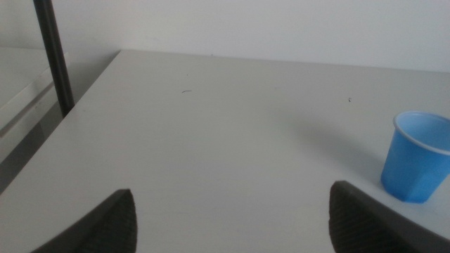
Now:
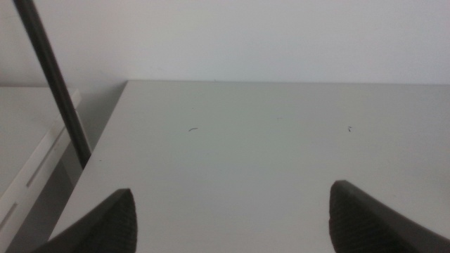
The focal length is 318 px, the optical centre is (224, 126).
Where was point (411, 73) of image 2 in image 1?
[409, 61]
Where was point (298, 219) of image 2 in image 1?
[296, 171]
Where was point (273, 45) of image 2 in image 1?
[273, 21]
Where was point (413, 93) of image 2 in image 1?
[411, 78]
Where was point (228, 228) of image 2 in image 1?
[221, 175]
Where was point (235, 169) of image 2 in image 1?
[229, 126]
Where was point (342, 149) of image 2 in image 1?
[341, 116]
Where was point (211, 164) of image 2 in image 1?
[204, 120]
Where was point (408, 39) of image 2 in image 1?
[406, 23]
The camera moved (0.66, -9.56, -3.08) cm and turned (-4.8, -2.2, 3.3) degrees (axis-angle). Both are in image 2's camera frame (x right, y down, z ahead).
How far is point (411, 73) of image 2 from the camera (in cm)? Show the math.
Same point in image 1: (409, 61)
Lens distortion: small
Without the rotation = (409, 61) rotated by (4.8, 2.2, -3.3) degrees = (425, 19)
Shift in y = 19 - 73 = -54 px
Pixels from centre = 19 - 126 = -107 px
Depth = (focal length * move down - pixels from centre * move ahead) / shift = (318 * (-9.56) - (-107) * (-3.08)) / (-54) = (-3040.08 - 329.56) / (-54) = -3369.64 / (-54) = 62.4 cm
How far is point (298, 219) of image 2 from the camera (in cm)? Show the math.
Same point in image 1: (296, 171)
Lens distortion: small
Without the rotation = (296, 171) rotated by (4.8, 2.2, -3.3) degrees = (310, 140)
Shift in y = 140 - 219 = -79 px
Pixels from centre = 140 - 126 = 14 px
Depth = (focal length * move down - pixels from centre * move ahead) / shift = (318 * (-9.56) - 14 * (-3.08)) / (-79) = (-3040.08 - (-43.12)) / (-79) = -2996.96 / (-79) = 37.9 cm
